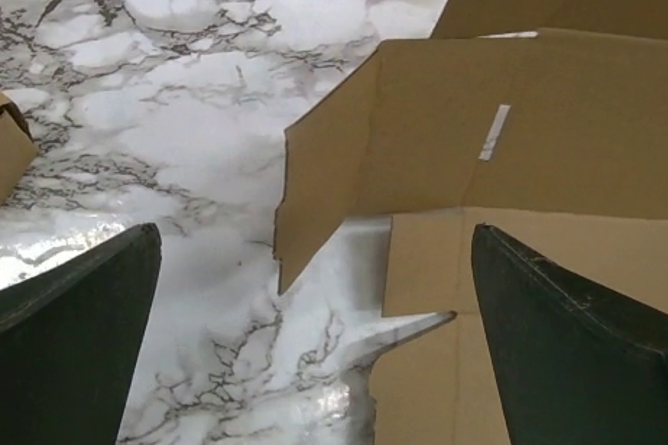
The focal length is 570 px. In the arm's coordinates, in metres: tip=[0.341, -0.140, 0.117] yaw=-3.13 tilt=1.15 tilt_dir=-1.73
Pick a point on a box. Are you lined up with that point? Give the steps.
Box: at (625, 124)
Going straight down, the gripper lands at: (242, 267)
Offset right in the image ≈ 0.133 m
Offset up in the image ≈ 0.050 m
Image right, in the arm's axes = (cos(yaw), sin(yaw)) = (cos(-3.13), sin(-3.13)) = (-1.000, -0.012)
Image up, in the arm's axes = (-sin(yaw), cos(yaw)) = (0.012, -1.000)
Move = offset right × image right + offset up × image up = 0.133 × (-1.000, -0.012) + 0.050 × (0.012, -1.000) = (-0.132, -0.052) m
Goal = tip + move = (0.341, -0.140) + (-0.132, -0.052) = (0.209, -0.192) m
Length of the move = √((-0.132)² + (-0.052)²) = 0.142 m
Lined up (within 0.02 m)? 0.142 ≥ 0.02, so no
